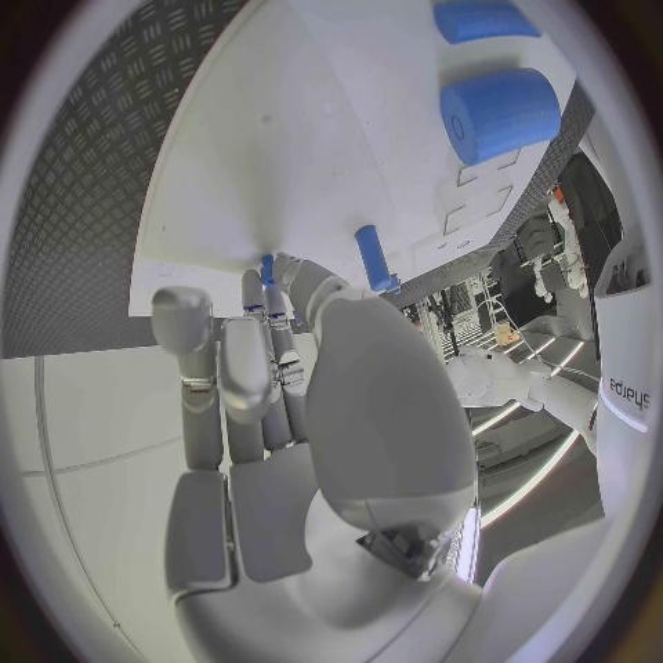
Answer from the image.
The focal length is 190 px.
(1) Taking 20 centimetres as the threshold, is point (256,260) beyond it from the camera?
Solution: No
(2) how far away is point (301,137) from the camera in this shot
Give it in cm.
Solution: Around 6.8 centimetres.
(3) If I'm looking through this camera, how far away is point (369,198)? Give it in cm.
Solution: Depth: 11.7 centimetres.
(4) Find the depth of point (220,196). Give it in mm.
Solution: Somewhere near 78 millimetres.
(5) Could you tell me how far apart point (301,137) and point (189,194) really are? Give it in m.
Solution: Estimated: 0.058 metres.
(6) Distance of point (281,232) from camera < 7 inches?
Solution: Yes
